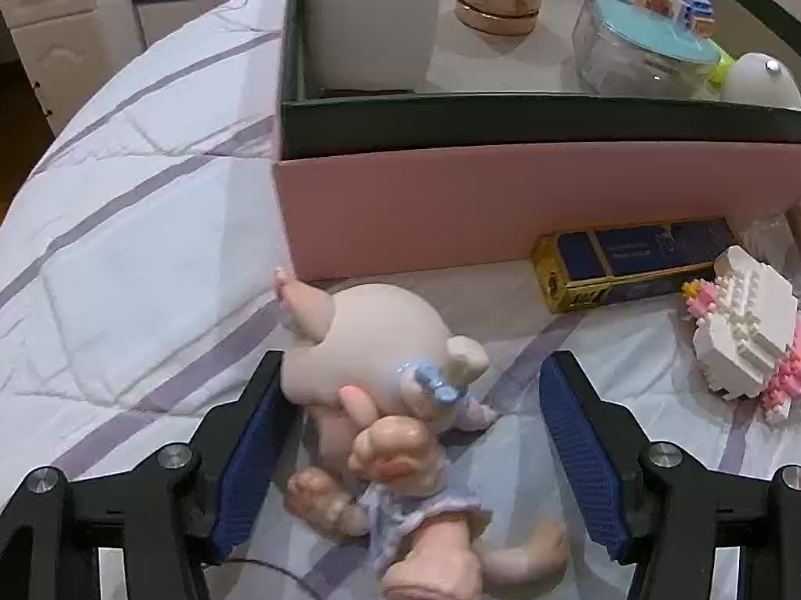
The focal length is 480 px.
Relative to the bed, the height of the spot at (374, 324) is 3 cm.
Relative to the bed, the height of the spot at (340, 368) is 3 cm.
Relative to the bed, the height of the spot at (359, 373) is 3 cm.
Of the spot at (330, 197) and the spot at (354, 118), the spot at (354, 118) is higher.
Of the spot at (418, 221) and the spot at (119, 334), the spot at (119, 334) is lower.
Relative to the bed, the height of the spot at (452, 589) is 3 cm.
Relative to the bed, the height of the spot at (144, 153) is 0 cm.
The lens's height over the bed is 11 cm.
